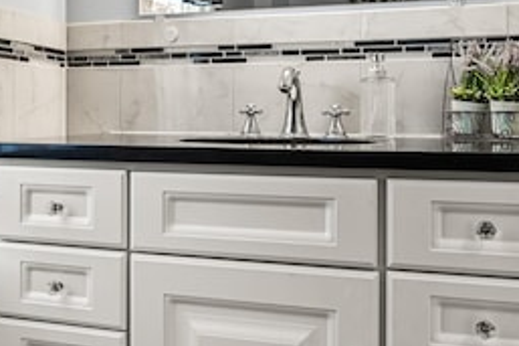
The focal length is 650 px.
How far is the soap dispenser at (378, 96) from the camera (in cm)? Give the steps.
Edge pixels: (377, 54), (378, 136)
Physical span ≈ 21.6 cm
Span in pixels = √((378 − 377)² + (136 − 54)²) = 82 px
Depth = focal length × physical span / span in pixels = 650 × 21.6 / 82 = 171.2 cm
